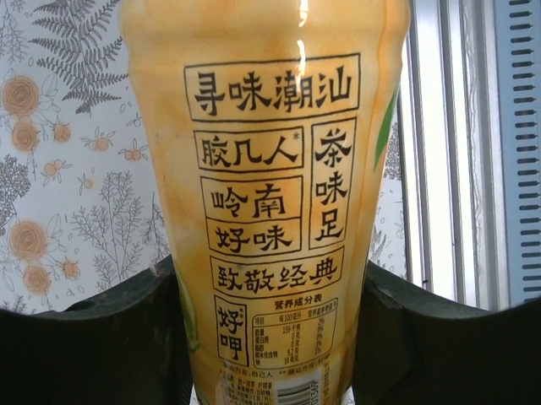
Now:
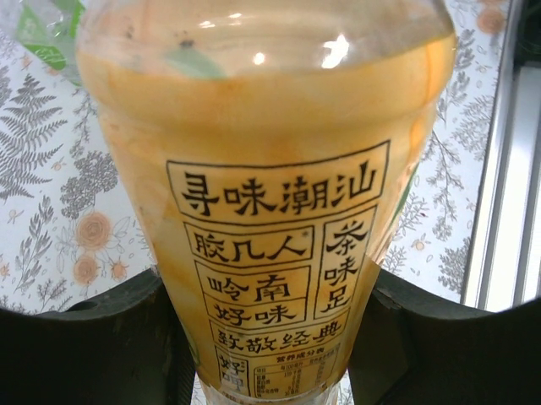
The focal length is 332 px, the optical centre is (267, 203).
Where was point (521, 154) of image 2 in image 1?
[428, 19]
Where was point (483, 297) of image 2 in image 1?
[422, 175]
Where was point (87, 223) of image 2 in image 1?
[18, 234]
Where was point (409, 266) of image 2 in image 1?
hidden
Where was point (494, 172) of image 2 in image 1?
[406, 47]
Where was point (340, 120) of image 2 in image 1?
moved
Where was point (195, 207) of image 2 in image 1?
moved
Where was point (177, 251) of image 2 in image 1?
moved
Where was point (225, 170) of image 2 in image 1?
moved
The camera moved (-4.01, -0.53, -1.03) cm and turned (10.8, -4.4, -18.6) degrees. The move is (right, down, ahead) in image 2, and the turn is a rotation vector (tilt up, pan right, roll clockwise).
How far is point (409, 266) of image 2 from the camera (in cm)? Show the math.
In image 1: hidden, so can't triangulate
Depth by eye ≈ 31.6 cm
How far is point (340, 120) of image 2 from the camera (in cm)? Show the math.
In image 1: it moved, so can't triangulate
Depth by eye ≈ 4.8 cm
